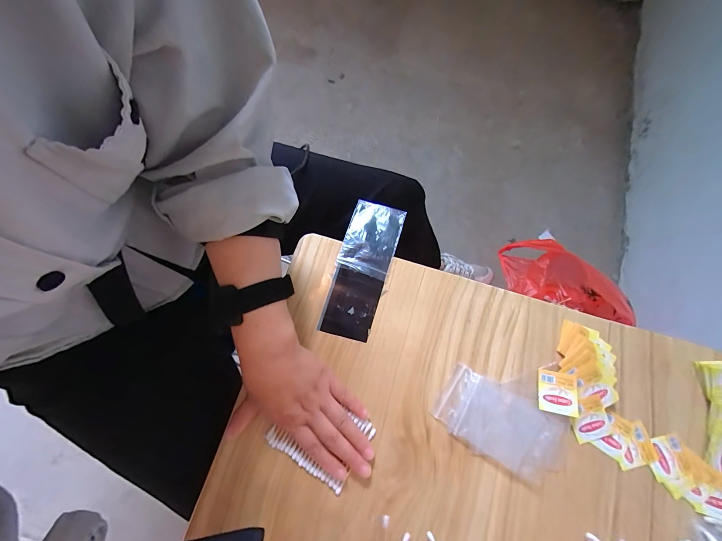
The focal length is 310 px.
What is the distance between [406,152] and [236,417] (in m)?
0.98

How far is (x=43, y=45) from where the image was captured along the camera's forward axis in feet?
0.43

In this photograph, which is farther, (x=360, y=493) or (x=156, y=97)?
(x=360, y=493)

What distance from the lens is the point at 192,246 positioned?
339 mm

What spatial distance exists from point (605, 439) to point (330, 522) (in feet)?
1.00

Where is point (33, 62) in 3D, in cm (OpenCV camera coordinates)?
(-14.1, -8.9, 13.1)

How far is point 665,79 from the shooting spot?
932 millimetres

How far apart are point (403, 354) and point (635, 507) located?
0.909ft

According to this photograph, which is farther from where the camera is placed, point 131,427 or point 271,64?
point 131,427

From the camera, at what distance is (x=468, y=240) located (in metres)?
0.94

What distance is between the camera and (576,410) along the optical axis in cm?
32.4

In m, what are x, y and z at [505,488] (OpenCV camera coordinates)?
(0.150, 0.228, 0.318)

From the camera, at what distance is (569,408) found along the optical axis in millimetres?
326

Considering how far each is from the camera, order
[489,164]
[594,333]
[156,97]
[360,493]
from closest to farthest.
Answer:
[156,97] → [360,493] → [594,333] → [489,164]

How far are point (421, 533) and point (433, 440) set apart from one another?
0.09m

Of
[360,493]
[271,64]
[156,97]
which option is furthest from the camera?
[360,493]

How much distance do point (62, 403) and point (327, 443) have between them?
11.04 inches

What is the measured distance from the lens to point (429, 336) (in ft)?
1.17

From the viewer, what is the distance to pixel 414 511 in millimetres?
309

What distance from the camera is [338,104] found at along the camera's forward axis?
3.899 feet

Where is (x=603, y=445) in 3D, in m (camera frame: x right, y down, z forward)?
(0.261, 0.188, 0.329)

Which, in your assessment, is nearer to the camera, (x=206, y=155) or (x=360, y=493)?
(x=206, y=155)

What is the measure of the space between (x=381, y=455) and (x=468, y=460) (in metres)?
0.09
